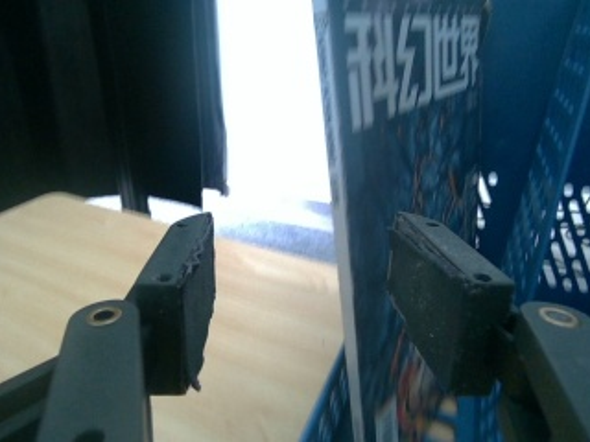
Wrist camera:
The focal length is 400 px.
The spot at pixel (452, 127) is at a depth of 9.4 inches.
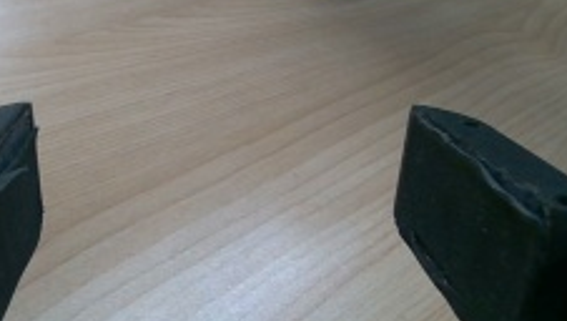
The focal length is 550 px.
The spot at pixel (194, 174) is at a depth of 8.9 inches.
